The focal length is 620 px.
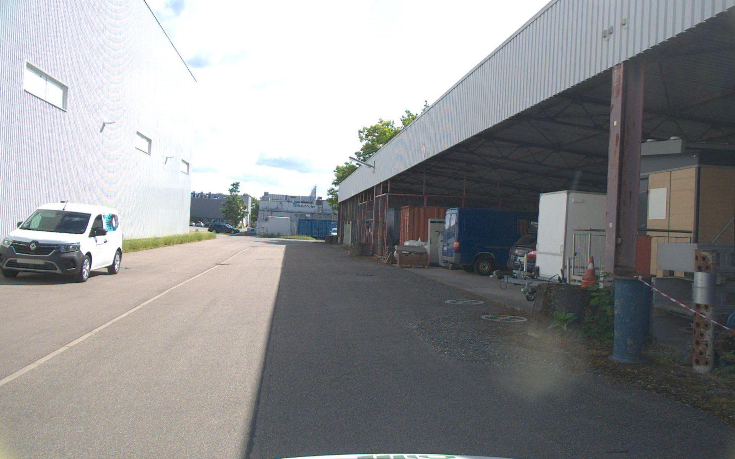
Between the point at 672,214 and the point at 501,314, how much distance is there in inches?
137

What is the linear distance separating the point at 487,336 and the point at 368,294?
5.93 m

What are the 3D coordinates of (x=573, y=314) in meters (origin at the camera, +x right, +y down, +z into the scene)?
(2.75, 1.16, 8.51)

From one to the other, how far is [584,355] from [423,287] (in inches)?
357

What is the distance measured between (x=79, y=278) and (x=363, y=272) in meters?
9.62

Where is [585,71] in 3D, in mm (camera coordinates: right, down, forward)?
(3494, -2426, 10209)

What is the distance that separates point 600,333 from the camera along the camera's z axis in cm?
843

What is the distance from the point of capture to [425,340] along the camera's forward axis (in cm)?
868

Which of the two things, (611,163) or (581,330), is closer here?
(581,330)

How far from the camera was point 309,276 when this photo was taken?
1944 centimetres

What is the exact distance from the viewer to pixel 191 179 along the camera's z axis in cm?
5958

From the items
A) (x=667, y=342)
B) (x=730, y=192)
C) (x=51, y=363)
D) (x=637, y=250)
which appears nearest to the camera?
(x=51, y=363)

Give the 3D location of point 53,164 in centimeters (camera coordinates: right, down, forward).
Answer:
(-1292, -234, 2493)

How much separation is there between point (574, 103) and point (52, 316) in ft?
44.7

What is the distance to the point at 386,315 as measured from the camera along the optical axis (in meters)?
11.1

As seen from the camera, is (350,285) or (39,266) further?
(350,285)

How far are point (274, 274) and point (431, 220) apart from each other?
8814 mm

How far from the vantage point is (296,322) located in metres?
10.1

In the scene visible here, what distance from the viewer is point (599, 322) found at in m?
8.60

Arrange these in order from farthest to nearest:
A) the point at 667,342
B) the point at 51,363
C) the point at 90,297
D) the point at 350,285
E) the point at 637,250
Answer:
the point at 350,285, the point at 90,297, the point at 637,250, the point at 667,342, the point at 51,363

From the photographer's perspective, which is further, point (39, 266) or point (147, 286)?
point (147, 286)

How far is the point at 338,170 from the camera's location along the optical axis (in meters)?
71.7

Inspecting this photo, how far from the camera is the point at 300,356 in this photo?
748 cm
